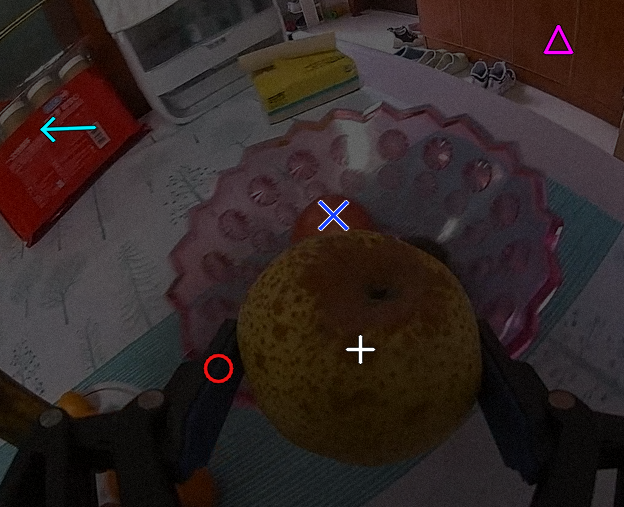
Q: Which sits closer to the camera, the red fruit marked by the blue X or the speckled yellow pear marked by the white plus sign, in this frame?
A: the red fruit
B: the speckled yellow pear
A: B
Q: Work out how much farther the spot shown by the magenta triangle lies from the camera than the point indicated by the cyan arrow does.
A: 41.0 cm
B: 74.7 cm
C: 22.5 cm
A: B
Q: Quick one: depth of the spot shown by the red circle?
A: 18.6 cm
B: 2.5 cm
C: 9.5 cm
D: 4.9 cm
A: C
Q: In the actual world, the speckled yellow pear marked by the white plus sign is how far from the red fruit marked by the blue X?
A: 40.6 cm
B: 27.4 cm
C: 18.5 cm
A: C
